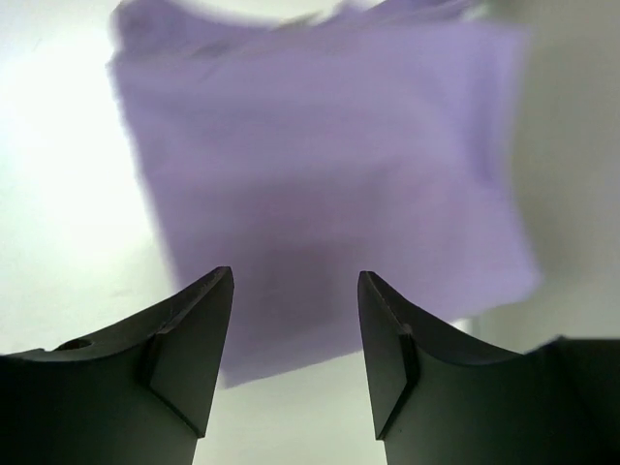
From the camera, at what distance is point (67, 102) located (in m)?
0.224

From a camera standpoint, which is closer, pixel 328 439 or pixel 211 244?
pixel 211 244

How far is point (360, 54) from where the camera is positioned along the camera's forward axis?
10.07 inches

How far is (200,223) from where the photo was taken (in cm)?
25.2

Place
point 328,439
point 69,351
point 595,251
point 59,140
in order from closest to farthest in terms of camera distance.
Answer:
point 69,351 → point 59,140 → point 595,251 → point 328,439

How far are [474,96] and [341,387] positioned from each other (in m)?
0.236

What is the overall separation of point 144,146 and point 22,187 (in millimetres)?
75

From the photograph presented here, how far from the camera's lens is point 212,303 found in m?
0.122

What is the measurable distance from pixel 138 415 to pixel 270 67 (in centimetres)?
22.8

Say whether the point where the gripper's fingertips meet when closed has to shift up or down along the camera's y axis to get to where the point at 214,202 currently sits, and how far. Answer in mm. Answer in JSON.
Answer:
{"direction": "up", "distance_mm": 40}

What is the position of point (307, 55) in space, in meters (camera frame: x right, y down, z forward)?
(-0.002, -0.121, 0.250)

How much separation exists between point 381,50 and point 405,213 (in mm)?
113

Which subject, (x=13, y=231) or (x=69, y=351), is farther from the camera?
(x=13, y=231)

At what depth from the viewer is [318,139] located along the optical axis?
26.0 cm

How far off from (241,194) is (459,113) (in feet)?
0.532

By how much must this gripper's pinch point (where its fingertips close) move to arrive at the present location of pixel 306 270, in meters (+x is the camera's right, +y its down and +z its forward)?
(0.004, 0.007, 0.123)

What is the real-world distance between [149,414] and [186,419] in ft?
0.083

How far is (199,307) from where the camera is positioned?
0.107m

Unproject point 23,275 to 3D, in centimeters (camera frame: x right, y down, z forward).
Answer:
(-17.9, 2.3, 23.4)

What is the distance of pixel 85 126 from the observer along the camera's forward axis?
8.97 inches

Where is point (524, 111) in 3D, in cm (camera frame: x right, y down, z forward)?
(15.2, -9.0, 26.7)

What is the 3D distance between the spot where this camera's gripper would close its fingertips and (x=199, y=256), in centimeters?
12.7

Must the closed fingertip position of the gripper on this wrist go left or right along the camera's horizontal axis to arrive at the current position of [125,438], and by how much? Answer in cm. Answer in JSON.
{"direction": "left", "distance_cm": 2.8}

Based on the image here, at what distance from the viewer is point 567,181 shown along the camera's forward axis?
0.858 ft

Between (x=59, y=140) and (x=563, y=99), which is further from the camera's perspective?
(x=563, y=99)

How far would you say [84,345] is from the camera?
0.074 meters

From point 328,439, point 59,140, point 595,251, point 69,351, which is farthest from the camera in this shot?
point 328,439
